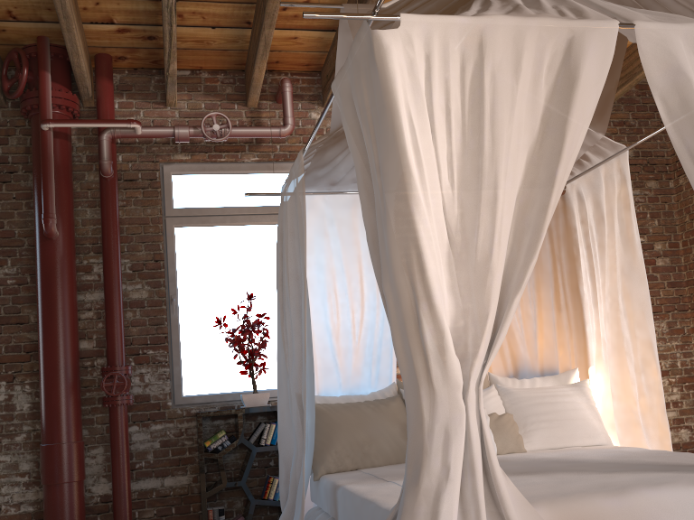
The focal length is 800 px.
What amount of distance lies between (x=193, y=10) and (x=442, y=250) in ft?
11.1

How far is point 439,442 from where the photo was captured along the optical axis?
237 centimetres

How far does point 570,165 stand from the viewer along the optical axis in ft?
8.82

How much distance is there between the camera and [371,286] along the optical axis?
472cm

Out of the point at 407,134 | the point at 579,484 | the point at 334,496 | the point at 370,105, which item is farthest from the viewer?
the point at 334,496

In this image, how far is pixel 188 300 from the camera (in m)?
5.86

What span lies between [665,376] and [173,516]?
4029 mm

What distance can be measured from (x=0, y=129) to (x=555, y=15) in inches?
170

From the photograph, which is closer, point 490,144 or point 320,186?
point 490,144

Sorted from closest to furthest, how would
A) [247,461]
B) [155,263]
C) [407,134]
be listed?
[407,134], [247,461], [155,263]

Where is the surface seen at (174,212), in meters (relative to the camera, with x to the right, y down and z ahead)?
(-1.27, -0.35, 5.93)

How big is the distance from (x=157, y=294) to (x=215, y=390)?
81 centimetres

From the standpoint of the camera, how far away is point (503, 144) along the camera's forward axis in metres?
2.56

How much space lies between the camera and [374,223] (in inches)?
112

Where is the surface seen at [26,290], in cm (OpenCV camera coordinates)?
(-220, 21, 555)

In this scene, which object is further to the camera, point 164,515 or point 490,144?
point 164,515

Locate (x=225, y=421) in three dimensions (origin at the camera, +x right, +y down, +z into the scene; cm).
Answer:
(-86, 115, 567)

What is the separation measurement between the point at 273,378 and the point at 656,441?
2.77m

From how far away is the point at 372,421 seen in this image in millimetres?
4296

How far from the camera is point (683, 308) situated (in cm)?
658

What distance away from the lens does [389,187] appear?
8.32ft

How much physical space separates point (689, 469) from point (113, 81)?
453 centimetres

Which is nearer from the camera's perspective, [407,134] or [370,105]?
[407,134]
